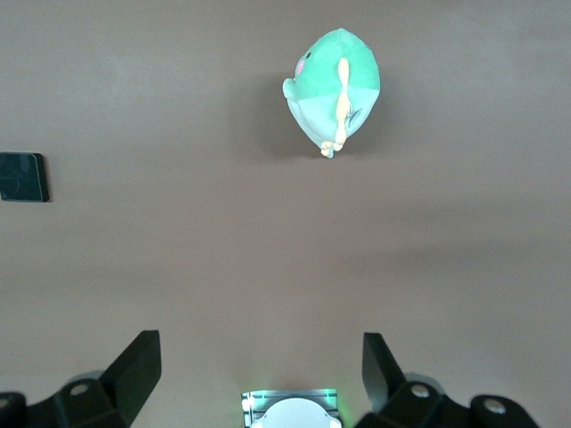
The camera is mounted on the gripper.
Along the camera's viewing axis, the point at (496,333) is 66.9 cm out.
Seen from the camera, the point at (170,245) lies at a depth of 62.8 cm.
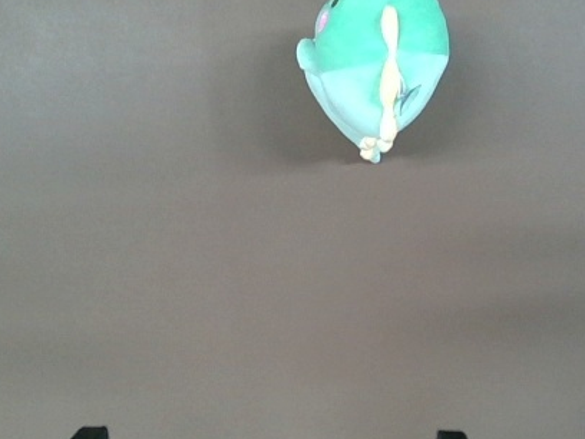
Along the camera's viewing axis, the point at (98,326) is 64.3 cm out.
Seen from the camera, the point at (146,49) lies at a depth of 58.1 cm.
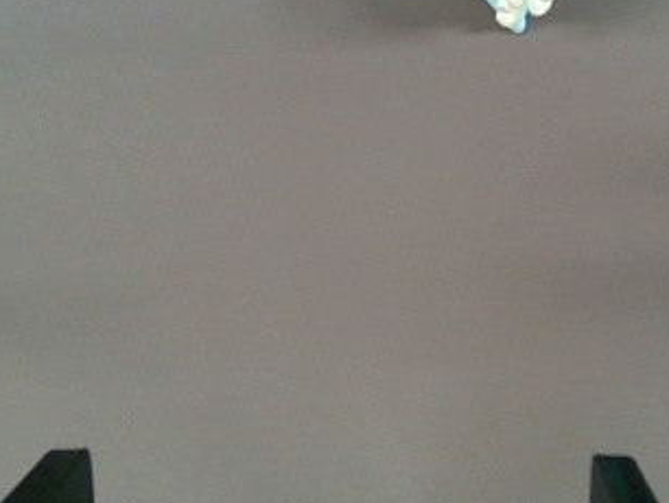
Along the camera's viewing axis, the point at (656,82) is 56.7 cm out.
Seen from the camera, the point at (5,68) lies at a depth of 60.6 cm.
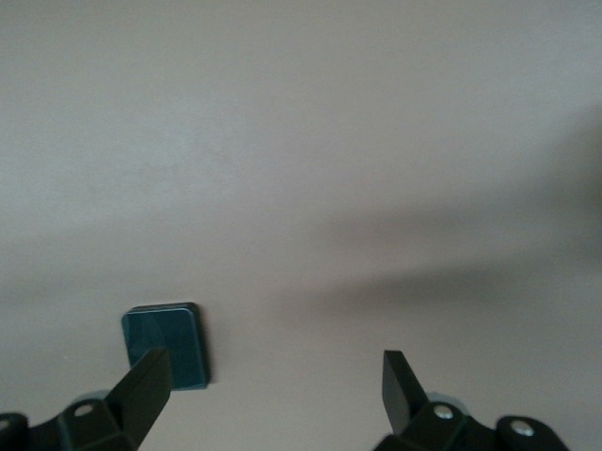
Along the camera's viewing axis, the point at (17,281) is 36.1 cm out.
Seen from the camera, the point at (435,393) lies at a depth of 34.3 cm.
